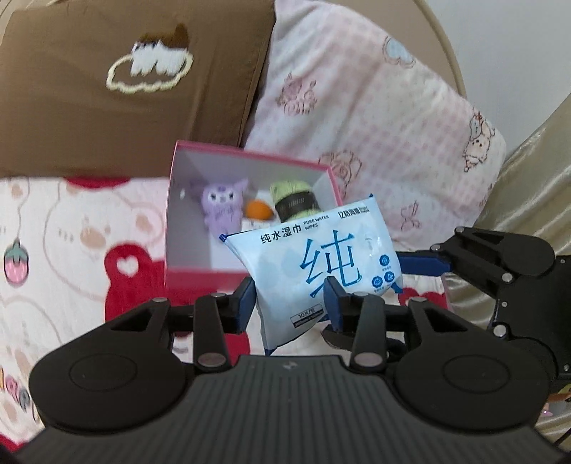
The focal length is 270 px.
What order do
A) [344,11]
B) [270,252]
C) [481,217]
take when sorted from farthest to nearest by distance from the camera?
[481,217] → [344,11] → [270,252]

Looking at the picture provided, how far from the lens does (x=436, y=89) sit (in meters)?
0.425

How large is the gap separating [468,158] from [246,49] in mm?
524

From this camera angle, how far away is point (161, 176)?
0.453m

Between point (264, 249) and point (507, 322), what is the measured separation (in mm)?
149

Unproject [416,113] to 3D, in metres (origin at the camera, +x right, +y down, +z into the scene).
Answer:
(0.247, -0.208, 0.445)

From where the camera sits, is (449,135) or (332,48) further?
(449,135)

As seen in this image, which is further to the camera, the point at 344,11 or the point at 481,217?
the point at 481,217

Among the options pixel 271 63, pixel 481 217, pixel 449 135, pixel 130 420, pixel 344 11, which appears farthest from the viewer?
pixel 481 217

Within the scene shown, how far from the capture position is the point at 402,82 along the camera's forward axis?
0.409 m

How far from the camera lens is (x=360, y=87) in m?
0.416

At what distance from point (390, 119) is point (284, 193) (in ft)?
0.810

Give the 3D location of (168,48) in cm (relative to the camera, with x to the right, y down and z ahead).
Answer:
(-19.4, -27.9, 33.3)

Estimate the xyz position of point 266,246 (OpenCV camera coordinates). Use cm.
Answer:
(-1.3, 1.5, 15.5)

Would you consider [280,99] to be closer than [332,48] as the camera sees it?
No

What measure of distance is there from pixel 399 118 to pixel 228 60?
1.068ft

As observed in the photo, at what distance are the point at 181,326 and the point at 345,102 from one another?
448 mm

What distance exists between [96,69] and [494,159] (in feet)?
2.840

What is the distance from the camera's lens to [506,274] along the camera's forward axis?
0.127 meters

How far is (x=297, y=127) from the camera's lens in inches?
17.93

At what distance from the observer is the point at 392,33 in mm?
378

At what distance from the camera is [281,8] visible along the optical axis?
343mm

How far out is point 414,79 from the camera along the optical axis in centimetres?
40.8
